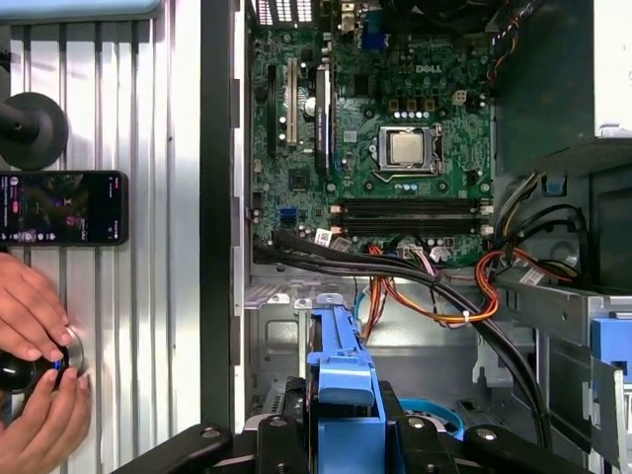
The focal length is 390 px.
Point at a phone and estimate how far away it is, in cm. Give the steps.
Position in the image: (53, 207)
Edge pixels: (64, 171), (64, 245)
Size in pixels = 245 − 171 = 74 px
True size ≈ 7.8 cm
Depth = focal length × true size / size in pixels = 390 × 7.8 / 74 = 41.1 cm
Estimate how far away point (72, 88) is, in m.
0.420
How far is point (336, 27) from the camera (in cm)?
39.0
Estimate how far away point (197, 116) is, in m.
0.419
